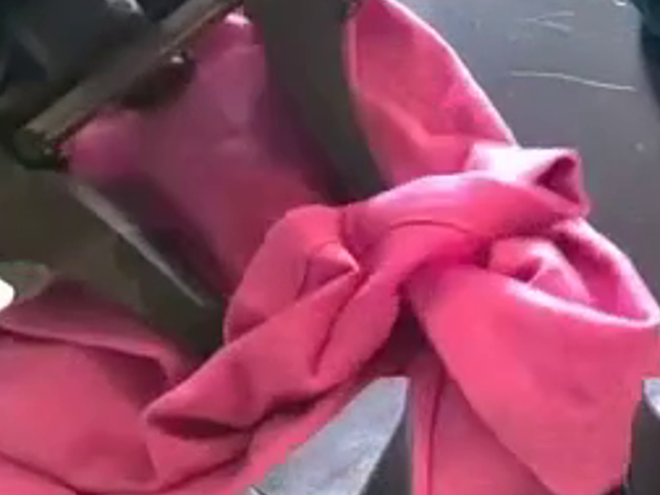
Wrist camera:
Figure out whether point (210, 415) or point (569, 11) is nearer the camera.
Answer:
Point (210, 415).
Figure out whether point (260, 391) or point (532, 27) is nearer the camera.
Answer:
Point (260, 391).
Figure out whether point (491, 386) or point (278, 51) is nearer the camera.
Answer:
Point (491, 386).
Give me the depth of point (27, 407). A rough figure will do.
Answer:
19 centimeters.
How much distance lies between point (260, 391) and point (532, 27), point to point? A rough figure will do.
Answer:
18 centimeters.
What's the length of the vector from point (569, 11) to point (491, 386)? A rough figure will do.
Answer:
18 centimeters.
